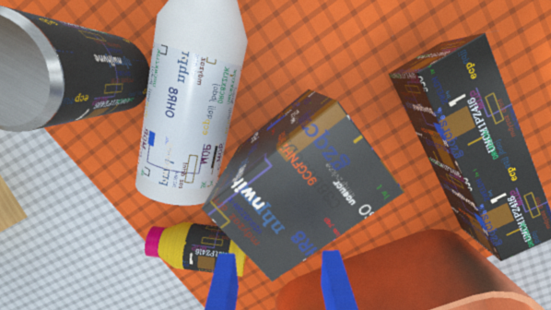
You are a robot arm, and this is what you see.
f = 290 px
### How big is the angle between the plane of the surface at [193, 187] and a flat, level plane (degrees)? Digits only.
37

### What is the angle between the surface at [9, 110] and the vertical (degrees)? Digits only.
90

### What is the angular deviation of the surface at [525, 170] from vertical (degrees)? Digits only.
90

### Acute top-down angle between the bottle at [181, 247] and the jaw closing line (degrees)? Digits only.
9

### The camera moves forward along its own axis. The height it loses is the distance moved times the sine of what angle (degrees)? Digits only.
75

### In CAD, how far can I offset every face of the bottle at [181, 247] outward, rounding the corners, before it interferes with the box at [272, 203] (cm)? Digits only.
4.7

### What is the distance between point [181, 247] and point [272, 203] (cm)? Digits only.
16.2

